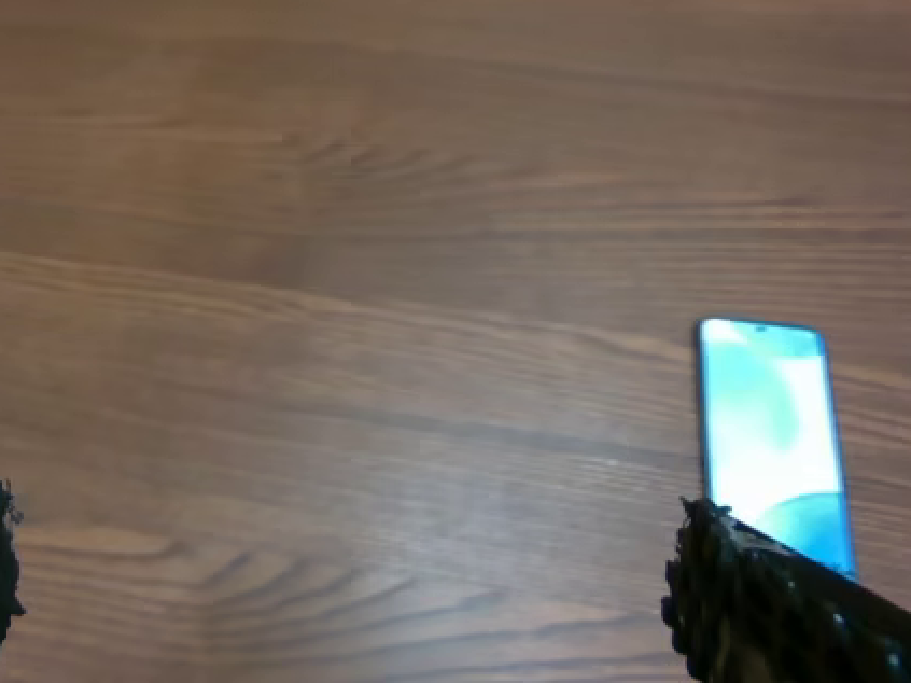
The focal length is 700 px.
- How far away from the fingertips is the phone @ column 769, row 434?
- 402 millimeters
